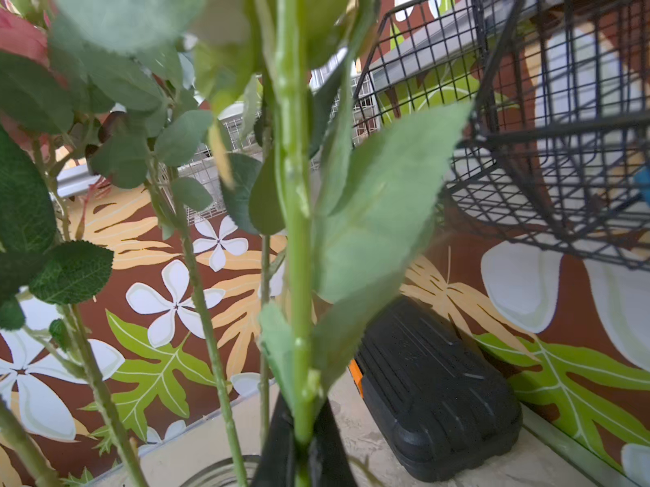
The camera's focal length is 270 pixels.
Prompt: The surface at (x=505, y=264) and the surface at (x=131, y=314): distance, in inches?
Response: 20.8in

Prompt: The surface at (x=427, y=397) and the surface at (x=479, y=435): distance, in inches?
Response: 2.0in

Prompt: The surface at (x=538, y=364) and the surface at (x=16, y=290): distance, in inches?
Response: 17.4in

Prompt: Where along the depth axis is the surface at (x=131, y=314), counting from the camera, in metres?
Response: 0.419m

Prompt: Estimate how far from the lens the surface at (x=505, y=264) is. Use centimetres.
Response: 32.0cm

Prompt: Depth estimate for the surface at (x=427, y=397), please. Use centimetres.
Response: 31.0cm

